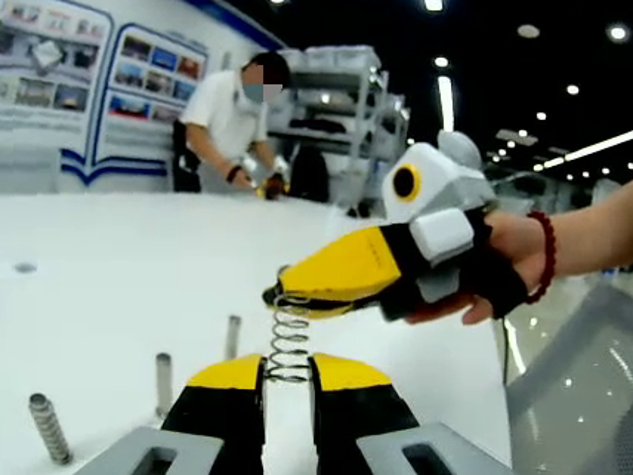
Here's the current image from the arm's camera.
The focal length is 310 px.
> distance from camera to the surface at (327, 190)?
From where the picture was taken, the surface at (327, 190) is about 2.54 metres away.
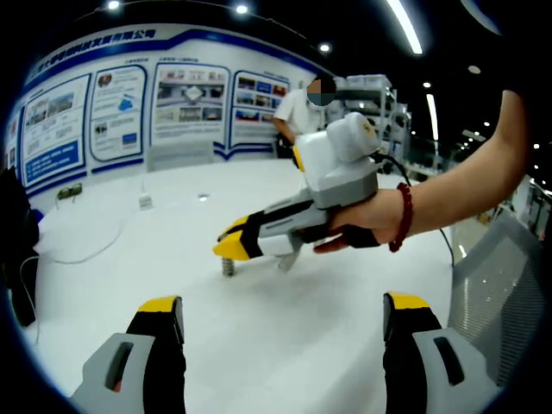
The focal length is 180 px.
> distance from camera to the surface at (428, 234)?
From where the picture was taken, the surface at (428, 234) is about 0.36 metres away.
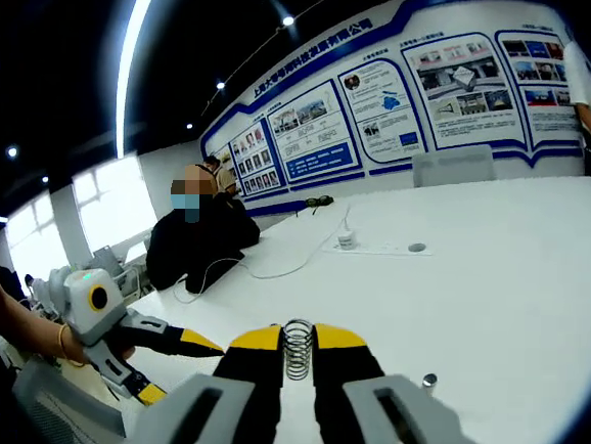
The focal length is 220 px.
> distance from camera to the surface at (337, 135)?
From where the picture was taken, the surface at (337, 135) is about 2.27 metres away.
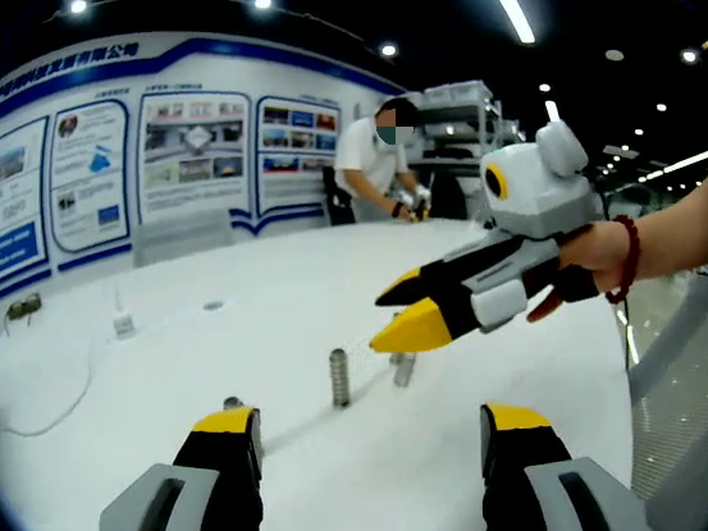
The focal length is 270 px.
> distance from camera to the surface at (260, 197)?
From where the picture was taken, the surface at (260, 197) is about 2.24 metres away.
